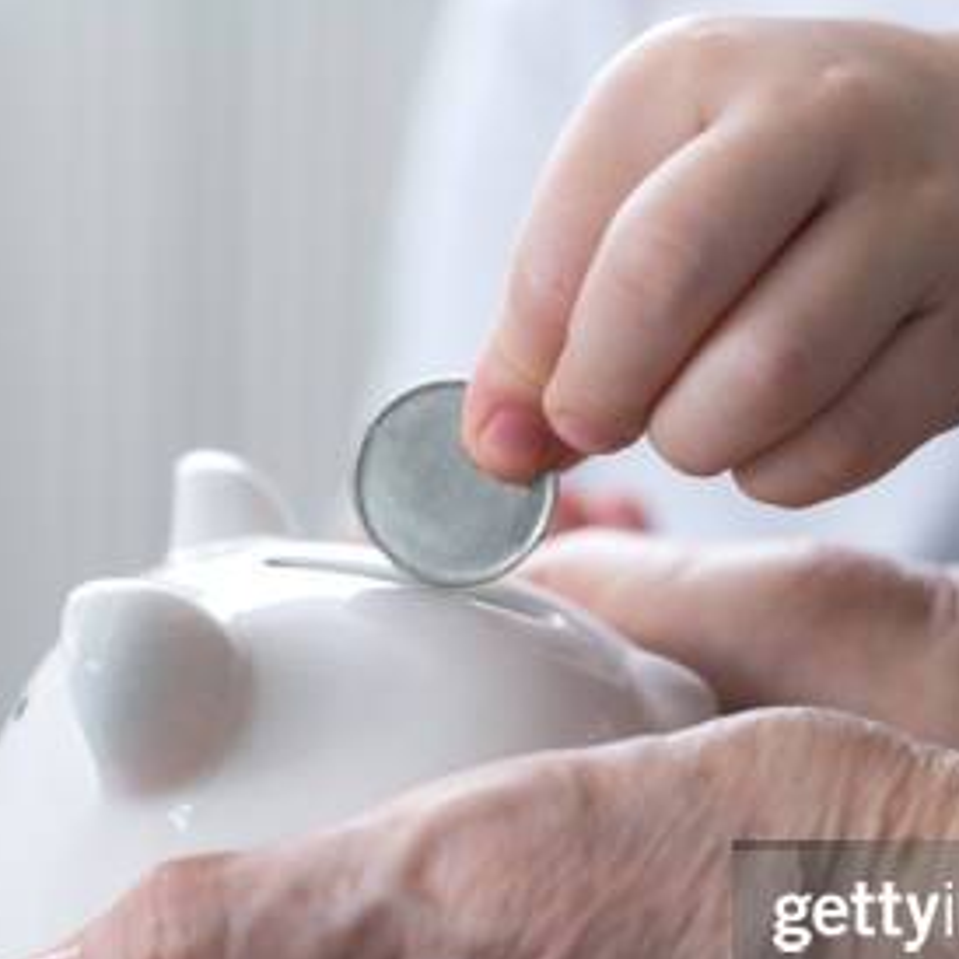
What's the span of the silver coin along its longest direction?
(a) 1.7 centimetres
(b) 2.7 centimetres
b
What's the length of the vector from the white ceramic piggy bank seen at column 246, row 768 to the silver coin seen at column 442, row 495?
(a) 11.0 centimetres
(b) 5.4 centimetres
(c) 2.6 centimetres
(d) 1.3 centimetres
b
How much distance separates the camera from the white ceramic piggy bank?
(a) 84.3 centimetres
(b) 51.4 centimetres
b
